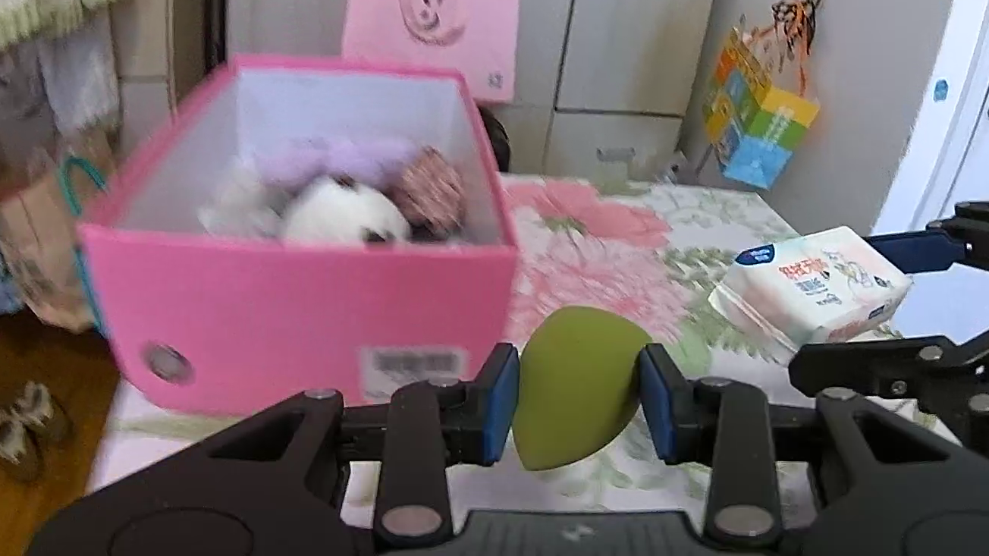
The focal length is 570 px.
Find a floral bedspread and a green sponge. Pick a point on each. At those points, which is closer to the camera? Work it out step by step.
Floral bedspread: pixel (636, 251), depth ≈ 48.2 cm
Green sponge: pixel (577, 401), depth ≈ 15.0 cm
Compare the depths: 15.0 < 48.2
Closer: green sponge
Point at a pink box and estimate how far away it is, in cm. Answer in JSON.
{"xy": [215, 326], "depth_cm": 21.4}
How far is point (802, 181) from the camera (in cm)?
97.9
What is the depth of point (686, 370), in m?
0.357
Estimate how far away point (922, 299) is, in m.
0.928
